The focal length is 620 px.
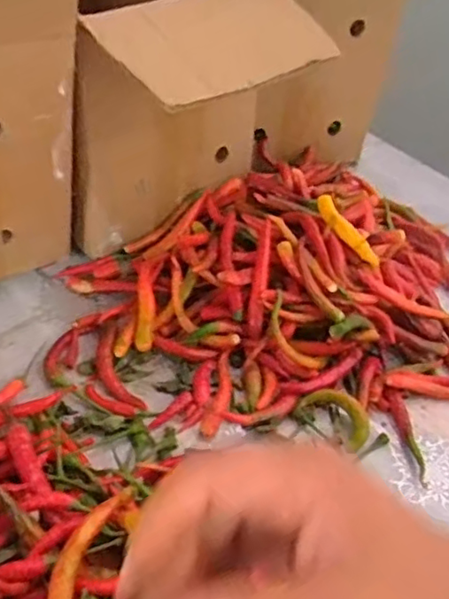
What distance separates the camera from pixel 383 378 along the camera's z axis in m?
0.396

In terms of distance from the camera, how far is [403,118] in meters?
1.164

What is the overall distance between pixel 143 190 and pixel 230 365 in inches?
5.90

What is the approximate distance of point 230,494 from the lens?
19.1 centimetres

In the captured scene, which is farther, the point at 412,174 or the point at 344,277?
the point at 412,174

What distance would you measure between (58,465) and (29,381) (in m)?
0.072

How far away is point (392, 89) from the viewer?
1160 mm

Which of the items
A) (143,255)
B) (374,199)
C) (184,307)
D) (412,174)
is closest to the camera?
(184,307)

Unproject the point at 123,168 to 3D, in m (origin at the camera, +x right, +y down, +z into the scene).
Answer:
(-0.072, -0.092, 0.443)

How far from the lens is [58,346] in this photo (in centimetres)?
40.3

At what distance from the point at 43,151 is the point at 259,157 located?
0.796 feet

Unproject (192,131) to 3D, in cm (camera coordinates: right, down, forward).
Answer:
(-2.4, -12.4, 46.5)

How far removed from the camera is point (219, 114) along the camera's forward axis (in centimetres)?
46.9

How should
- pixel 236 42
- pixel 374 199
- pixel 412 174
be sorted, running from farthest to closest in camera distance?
pixel 412 174
pixel 374 199
pixel 236 42

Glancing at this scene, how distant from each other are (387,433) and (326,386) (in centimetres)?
4.8

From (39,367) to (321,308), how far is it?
18.5 centimetres

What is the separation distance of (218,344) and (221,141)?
169 millimetres

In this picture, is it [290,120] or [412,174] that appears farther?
[412,174]

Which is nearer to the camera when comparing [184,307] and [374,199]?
[184,307]

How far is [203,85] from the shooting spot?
1.134 ft

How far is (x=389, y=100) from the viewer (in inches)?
46.54

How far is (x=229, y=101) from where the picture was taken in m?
0.466

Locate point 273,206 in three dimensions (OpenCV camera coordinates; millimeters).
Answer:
(35, -68, 453)
